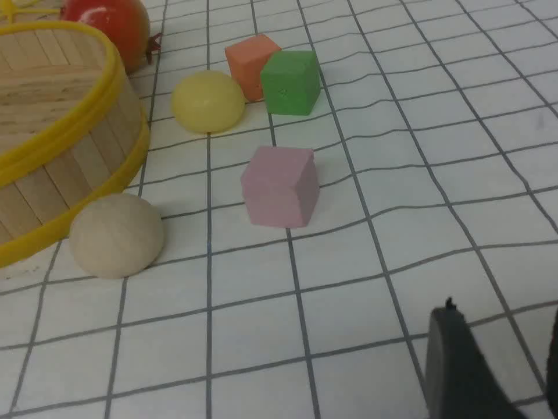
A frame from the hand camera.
[request] distance camera the pale yellow bun at 207,101
I need it in centimetres.
[reply] Somewhere near 39.9 centimetres.
[request] Estimate depth: the beige bun at 116,235. I need it in centimetres.
[reply] Its depth is about 30.2 centimetres.
[request] How far apart are the beige bun at 116,235 and the pale yellow bun at 207,101 in real space, point to point? I need it in centimetres.
[reply] Close to 14.1 centimetres.
[request] What's the distance from my viewpoint to the spot at 261,251? I need it in centimetres.
[reply] It's about 31.9 centimetres away.
